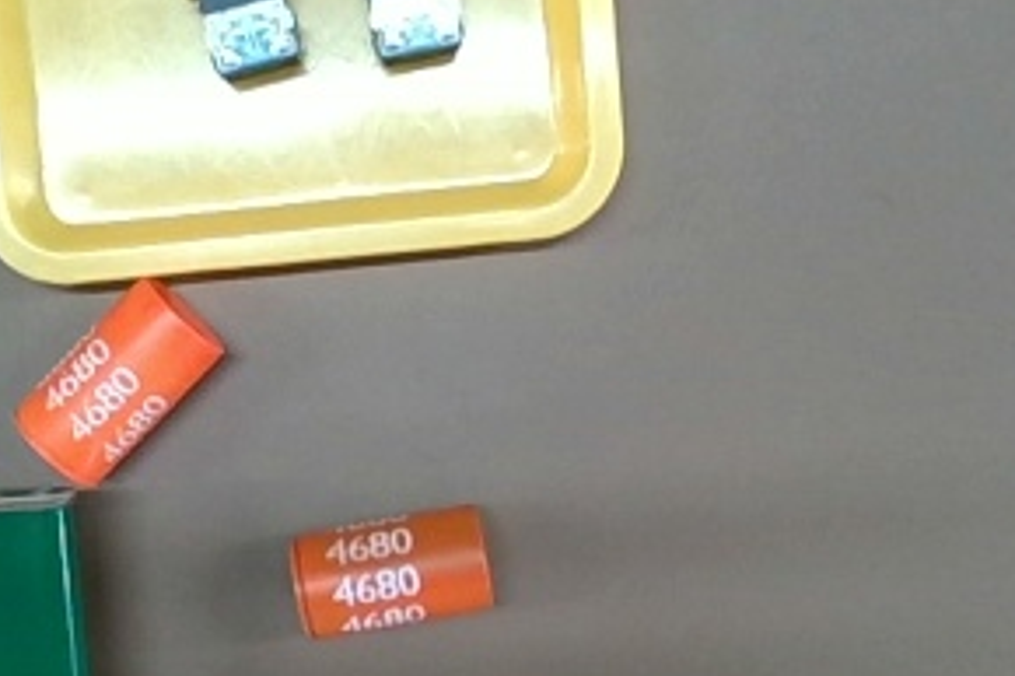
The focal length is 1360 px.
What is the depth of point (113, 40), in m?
0.566
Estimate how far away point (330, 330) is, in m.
0.578
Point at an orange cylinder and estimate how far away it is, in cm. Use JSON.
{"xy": [400, 572], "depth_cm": 55.5}
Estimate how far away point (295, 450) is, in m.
0.584
